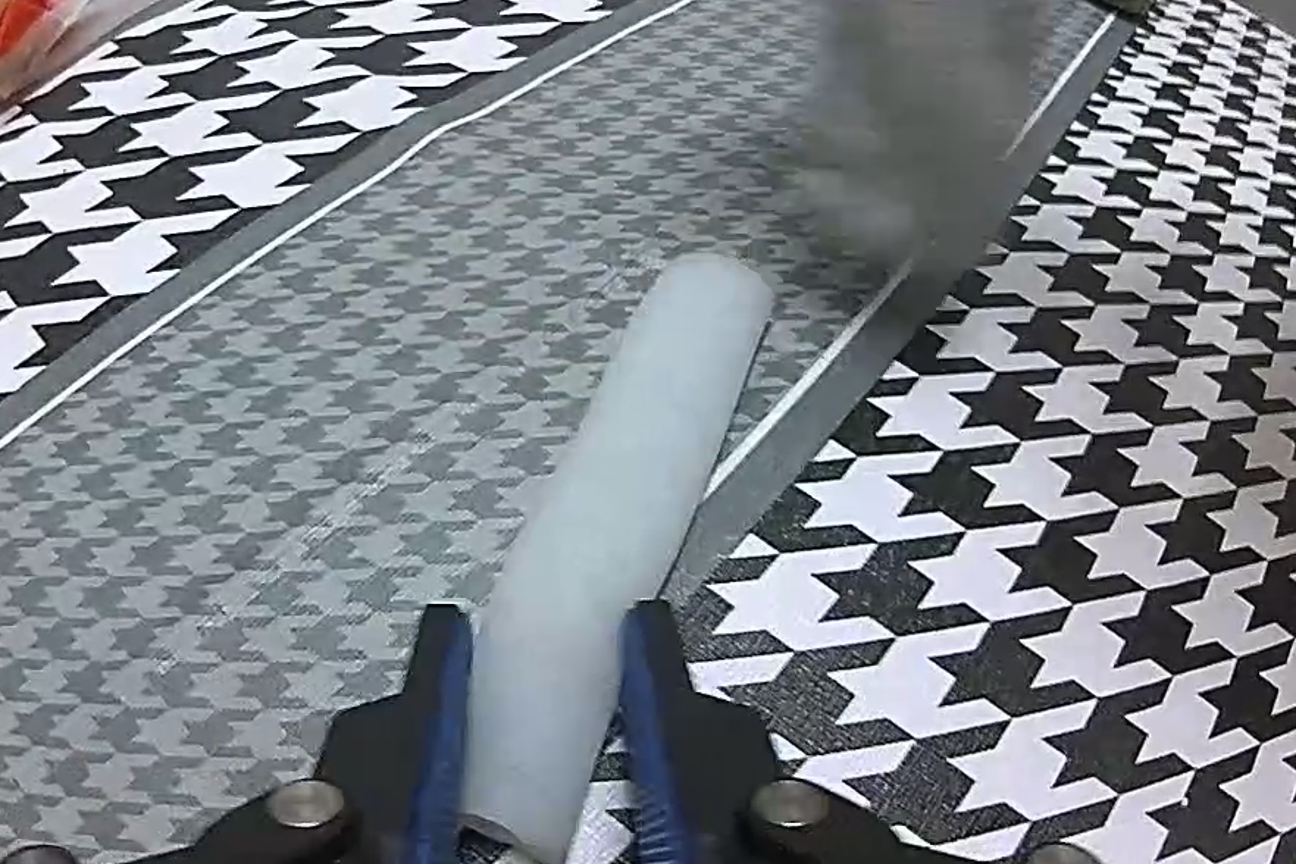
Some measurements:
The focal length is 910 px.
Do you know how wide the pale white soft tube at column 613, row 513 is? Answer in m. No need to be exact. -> 0.02 m.
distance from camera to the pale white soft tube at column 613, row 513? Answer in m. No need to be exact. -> 0.13 m.
